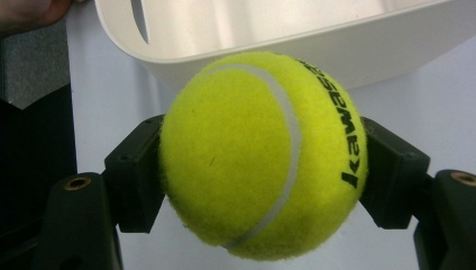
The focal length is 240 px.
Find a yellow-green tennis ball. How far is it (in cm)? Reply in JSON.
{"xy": [264, 154], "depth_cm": 6.6}
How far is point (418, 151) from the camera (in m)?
0.074
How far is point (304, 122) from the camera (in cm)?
6.6
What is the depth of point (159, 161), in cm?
8.4
